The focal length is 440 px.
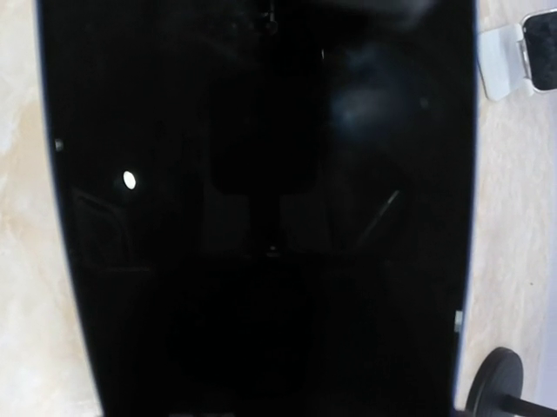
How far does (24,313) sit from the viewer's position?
167 mm

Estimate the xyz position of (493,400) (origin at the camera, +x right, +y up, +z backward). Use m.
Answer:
(0.224, -0.196, -0.405)

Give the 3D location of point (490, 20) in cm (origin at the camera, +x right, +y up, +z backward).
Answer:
(21.6, 18.9, -39.8)

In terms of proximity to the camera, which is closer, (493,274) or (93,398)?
(93,398)

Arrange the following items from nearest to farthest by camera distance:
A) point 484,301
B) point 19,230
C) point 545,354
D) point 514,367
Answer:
point 19,230 → point 484,301 → point 514,367 → point 545,354

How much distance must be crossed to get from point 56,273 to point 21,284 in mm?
15

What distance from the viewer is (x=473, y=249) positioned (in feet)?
1.252

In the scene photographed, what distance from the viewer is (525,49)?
35.6cm

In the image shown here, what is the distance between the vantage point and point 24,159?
165 millimetres

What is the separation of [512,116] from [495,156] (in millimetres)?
62

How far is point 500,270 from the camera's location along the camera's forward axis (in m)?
0.422

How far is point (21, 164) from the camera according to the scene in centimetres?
16.5

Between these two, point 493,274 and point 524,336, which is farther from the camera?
point 524,336

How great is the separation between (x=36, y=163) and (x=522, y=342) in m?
0.529

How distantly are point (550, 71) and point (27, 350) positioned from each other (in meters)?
0.439

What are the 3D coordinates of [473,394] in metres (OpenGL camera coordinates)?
(0.194, -0.182, -0.394)

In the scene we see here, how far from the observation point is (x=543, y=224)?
0.493 m

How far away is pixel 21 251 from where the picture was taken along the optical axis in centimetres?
16.6

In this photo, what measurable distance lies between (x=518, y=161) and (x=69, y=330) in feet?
1.468

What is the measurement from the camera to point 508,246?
431 mm

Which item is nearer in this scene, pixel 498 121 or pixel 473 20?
pixel 473 20

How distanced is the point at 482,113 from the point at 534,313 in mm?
273

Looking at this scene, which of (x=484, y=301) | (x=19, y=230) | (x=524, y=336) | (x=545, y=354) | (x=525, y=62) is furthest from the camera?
(x=545, y=354)
